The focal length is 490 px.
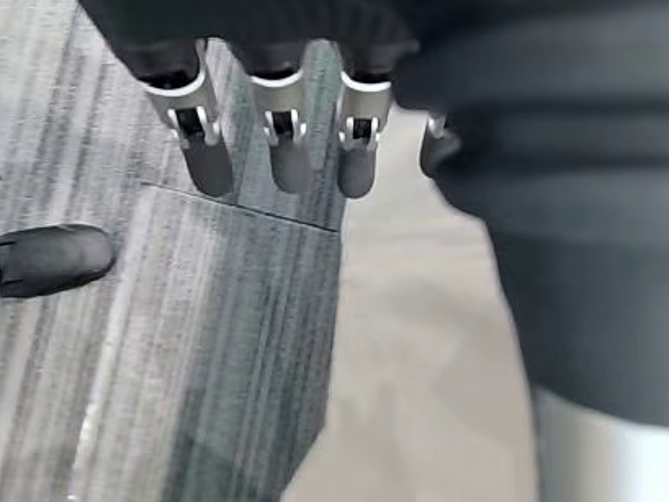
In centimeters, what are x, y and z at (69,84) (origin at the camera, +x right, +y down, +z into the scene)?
(-26.5, -16.7, 48.4)

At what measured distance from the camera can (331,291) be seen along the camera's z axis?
57.1 cm

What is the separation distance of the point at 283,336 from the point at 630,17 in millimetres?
527

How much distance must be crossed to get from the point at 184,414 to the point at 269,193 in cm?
25.3

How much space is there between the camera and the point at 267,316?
548 mm

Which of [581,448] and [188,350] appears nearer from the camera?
[581,448]

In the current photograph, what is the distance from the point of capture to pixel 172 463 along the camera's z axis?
0.524 meters

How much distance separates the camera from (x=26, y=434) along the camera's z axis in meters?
0.488

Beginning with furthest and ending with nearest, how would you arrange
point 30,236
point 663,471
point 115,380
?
point 115,380 → point 30,236 → point 663,471

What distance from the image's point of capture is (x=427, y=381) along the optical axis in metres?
0.281

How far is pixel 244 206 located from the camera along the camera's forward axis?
0.541 metres

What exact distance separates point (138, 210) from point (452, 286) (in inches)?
14.06

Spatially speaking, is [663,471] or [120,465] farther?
[120,465]

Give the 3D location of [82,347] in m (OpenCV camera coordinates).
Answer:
(-0.255, 0.097, 0.499)

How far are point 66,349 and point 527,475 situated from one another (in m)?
0.445

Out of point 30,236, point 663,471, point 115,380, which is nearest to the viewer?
point 663,471

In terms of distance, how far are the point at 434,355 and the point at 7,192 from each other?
43.3 centimetres

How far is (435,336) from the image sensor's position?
0.285 metres

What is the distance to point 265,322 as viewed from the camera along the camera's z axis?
547 millimetres

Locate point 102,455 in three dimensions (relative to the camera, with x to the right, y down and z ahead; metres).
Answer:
(-0.236, 0.207, 0.507)

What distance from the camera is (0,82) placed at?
0.464 m

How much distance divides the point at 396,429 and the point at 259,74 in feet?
0.724

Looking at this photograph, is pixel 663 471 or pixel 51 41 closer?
pixel 663 471
